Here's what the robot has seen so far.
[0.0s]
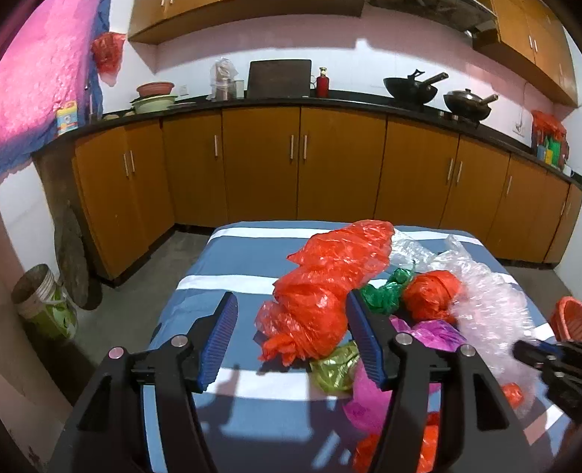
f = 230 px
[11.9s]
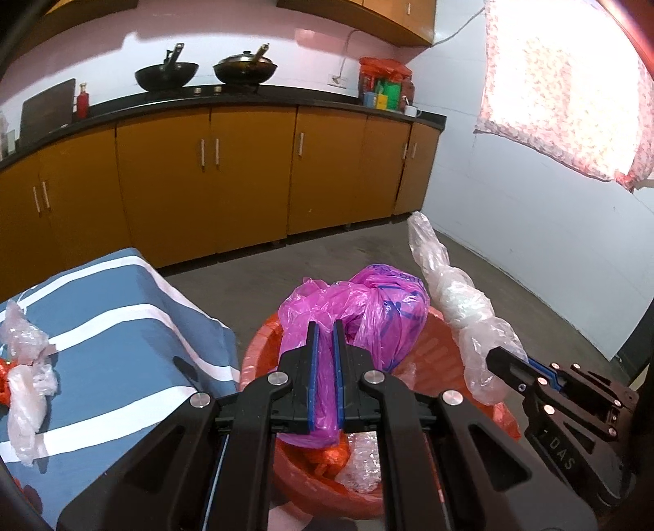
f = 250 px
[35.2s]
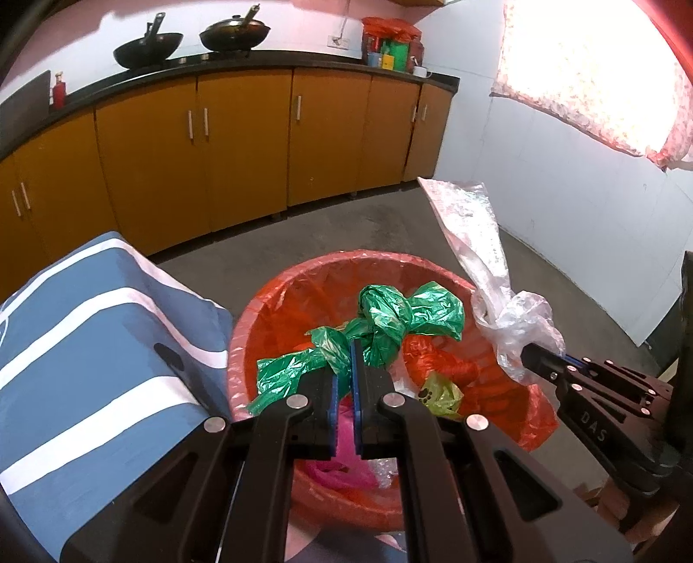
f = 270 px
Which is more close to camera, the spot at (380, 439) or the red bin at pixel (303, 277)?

The spot at (380, 439)

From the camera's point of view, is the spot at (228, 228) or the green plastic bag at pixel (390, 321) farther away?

The spot at (228, 228)

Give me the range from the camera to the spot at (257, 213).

Around 113 centimeters

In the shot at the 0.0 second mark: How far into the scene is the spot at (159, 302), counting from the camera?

Around 87 centimeters

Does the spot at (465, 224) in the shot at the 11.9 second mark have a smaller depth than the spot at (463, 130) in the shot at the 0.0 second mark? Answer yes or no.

No

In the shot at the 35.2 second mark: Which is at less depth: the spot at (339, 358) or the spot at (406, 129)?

The spot at (339, 358)

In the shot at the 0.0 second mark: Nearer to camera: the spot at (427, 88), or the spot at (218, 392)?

The spot at (218, 392)

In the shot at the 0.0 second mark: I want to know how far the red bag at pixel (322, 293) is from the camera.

Around 17 centimeters

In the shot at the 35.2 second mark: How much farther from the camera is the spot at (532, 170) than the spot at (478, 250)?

Around 102 centimeters

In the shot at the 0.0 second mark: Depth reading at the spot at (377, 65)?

Around 112 centimeters

